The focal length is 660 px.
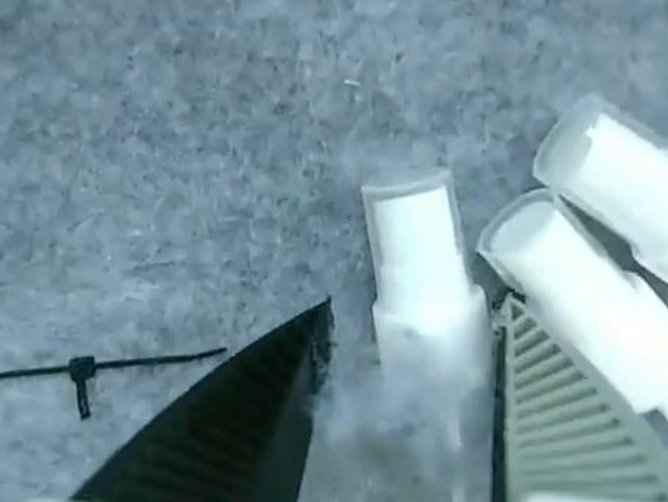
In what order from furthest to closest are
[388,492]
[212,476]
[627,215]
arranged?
[388,492], [627,215], [212,476]

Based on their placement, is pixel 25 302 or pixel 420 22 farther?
pixel 25 302

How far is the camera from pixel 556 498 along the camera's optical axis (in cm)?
7.9

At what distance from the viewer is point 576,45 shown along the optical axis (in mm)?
117

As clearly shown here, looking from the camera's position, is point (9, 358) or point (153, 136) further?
point (9, 358)

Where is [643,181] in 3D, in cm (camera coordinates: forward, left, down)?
(10.6, -5.1, -1.1)

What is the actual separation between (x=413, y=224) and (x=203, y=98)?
4.8 cm

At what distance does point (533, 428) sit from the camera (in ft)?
0.31

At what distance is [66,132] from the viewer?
13.5 centimetres

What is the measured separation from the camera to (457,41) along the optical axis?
0.393 ft

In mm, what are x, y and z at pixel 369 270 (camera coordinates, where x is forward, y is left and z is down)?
(137, -7, 4)

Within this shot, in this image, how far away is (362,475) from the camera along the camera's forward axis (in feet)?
0.51

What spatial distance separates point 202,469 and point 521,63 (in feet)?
0.29

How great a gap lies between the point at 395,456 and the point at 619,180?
80mm

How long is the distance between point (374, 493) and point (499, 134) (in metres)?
0.09

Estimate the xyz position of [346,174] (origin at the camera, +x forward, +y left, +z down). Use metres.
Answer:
(0.131, -0.002, -0.015)

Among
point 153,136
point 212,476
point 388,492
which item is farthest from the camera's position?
point 388,492

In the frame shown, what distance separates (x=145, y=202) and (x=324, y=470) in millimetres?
73

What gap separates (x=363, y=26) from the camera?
0.12m

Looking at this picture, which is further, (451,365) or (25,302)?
(25,302)

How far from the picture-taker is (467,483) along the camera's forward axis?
15.1 cm

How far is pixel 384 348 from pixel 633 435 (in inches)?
2.07

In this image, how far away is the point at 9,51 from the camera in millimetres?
131
